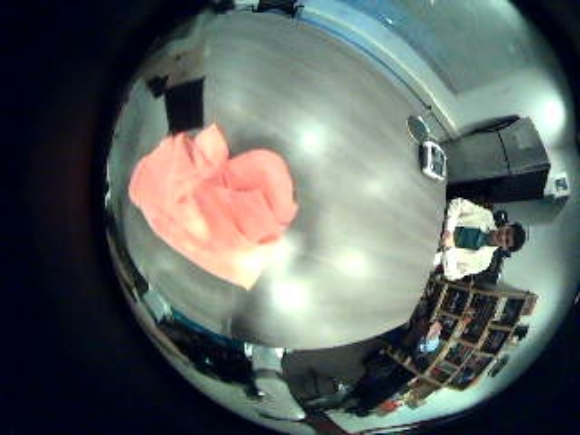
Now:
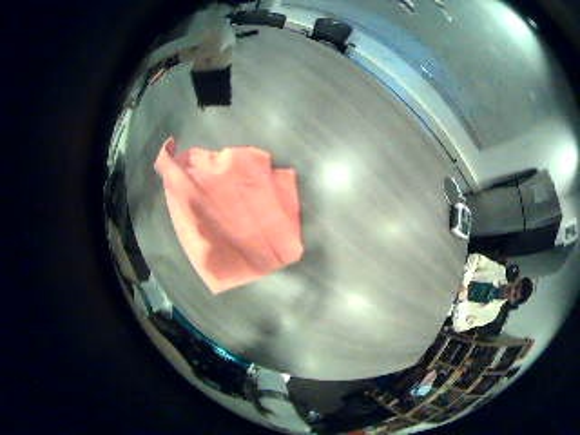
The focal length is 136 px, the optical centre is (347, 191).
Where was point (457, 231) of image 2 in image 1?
[430, 172]
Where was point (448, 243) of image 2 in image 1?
[423, 188]
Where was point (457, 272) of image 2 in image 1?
[438, 218]
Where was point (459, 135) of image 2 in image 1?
[430, 79]
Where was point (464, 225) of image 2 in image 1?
[437, 165]
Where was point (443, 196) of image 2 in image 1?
[408, 136]
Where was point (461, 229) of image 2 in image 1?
[434, 170]
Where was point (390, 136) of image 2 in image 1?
[332, 77]
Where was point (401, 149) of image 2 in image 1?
[347, 88]
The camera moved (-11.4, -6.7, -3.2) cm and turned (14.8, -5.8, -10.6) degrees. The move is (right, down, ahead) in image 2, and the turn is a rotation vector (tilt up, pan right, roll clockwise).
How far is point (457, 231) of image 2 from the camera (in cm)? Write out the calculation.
Same point in image 1: (430, 172)
Lens distortion: too large to triangulate
Depth ≈ 50.2 cm
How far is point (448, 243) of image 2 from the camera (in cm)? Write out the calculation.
Same point in image 1: (423, 188)
Lens distortion: too large to triangulate
Depth ≈ 50.2 cm
